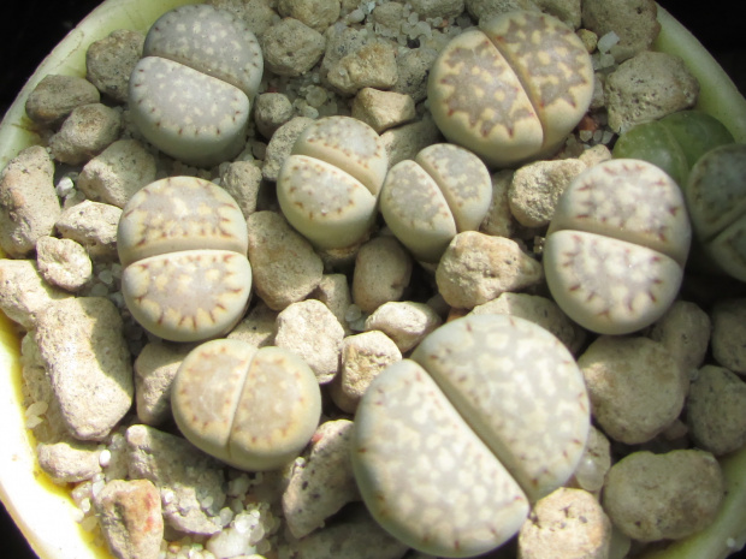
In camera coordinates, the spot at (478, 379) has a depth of ten centimetres.
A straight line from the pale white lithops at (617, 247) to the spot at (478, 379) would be two centimetres long.
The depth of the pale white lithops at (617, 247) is eleven centimetres.
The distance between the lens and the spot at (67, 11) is sixteen centimetres.
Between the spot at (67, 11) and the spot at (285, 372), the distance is eight centimetres.
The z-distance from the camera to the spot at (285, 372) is eleven centimetres.
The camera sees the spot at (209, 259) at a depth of twelve centimetres.
